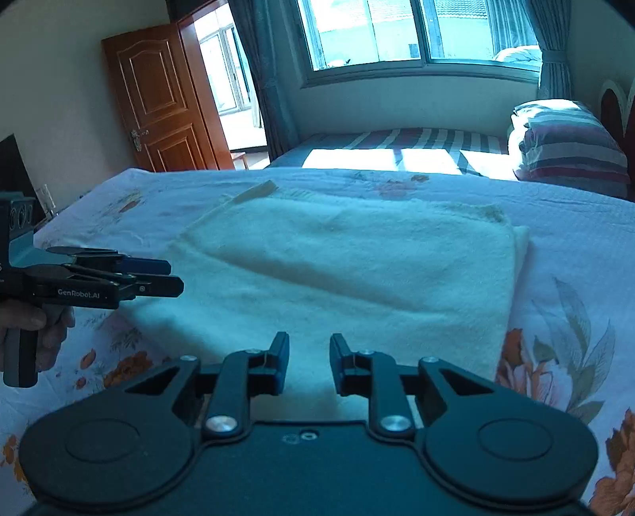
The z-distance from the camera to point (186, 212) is 19.3 inches.
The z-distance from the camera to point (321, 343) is 8.0 inches.
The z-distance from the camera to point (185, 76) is 81.8 inches.
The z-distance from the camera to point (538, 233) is 9.7 inches.
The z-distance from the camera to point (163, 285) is 9.6 inches.
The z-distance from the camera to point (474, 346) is 6.5 inches.
